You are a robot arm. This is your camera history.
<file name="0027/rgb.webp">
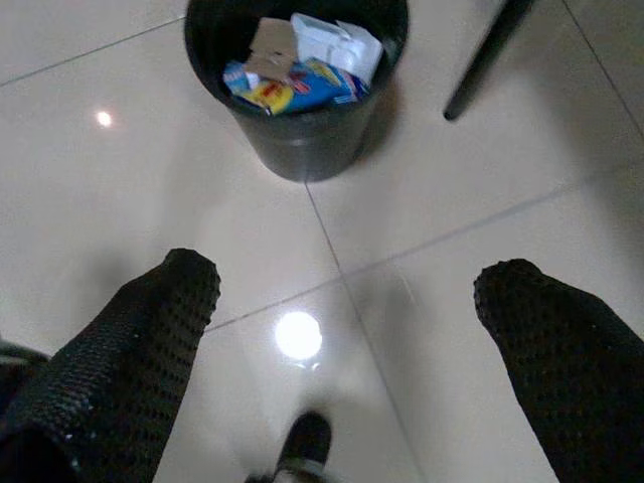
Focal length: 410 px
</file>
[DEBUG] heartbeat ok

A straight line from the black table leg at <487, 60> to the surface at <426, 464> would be 600 mm long.
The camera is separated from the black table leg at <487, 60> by 547 mm.
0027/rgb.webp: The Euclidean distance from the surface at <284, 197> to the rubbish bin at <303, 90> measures 243 mm.
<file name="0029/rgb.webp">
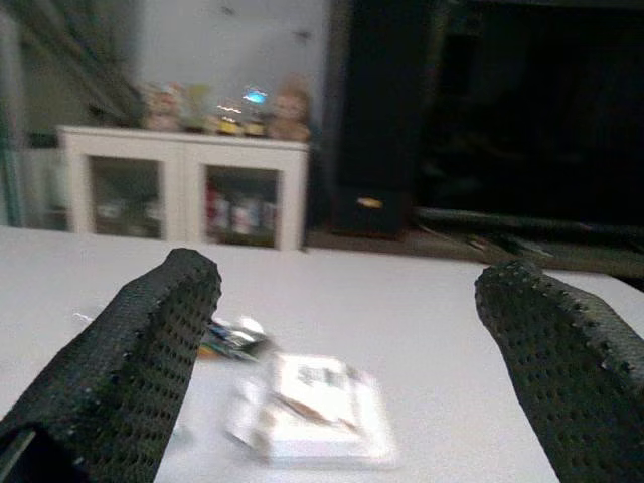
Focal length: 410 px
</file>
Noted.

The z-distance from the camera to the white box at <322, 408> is 290 mm.
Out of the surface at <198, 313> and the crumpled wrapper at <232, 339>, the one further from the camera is the crumpled wrapper at <232, 339>.
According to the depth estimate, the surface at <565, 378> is 72 mm from the camera.
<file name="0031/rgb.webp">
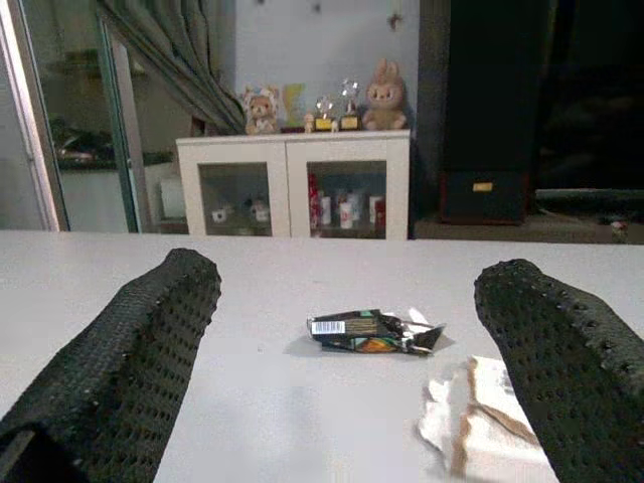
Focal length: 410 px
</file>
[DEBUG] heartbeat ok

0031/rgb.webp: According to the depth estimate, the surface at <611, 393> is 61 mm from the camera.
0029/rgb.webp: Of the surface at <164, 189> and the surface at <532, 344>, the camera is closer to the surface at <532, 344>.
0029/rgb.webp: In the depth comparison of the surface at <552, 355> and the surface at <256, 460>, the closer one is the surface at <552, 355>.
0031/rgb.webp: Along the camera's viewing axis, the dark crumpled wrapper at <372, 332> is 351 mm out.
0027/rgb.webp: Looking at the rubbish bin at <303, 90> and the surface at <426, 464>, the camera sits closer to the rubbish bin at <303, 90>.
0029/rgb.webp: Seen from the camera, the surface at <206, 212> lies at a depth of 1208 mm.
